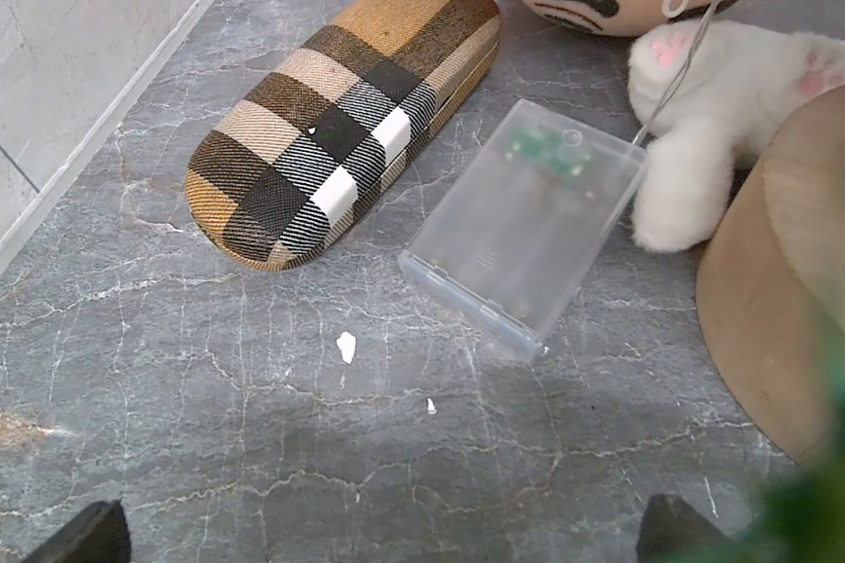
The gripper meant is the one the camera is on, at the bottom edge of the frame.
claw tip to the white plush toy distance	186 millimetres.
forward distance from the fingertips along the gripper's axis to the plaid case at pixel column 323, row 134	123 millimetres.
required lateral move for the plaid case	Left.
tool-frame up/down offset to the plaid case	34 millimetres up.
